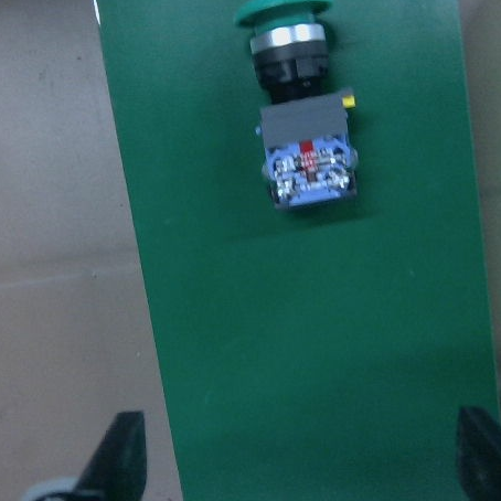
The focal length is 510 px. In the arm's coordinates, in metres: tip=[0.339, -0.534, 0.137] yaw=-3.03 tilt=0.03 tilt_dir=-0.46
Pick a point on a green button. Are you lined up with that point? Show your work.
Green button: at (300, 115)
Where the gripper would land: (291, 357)
Gap right in the image ≈ 0.003 m
Gap up in the image ≈ 0.102 m
Image right, in the arm's axes = (cos(yaw), sin(yaw)) = (cos(-3.03), sin(-3.03)) = (-0.994, -0.111)
Image up, in the arm's axes = (-sin(yaw), cos(yaw)) = (0.111, -0.994)
Move = gap right × image right + gap up × image up = 0.003 × (-0.994, -0.111) + 0.102 × (0.111, -0.994) = (0.008, -0.102) m
Goal = tip + move = (0.339, -0.534) + (0.008, -0.102) = (0.347, -0.636) m
Length of the move = √(0.008² + (-0.102)²) = 0.102 m
Lined up (within 0.02 m)? 0.102 ≥ 0.02, so no
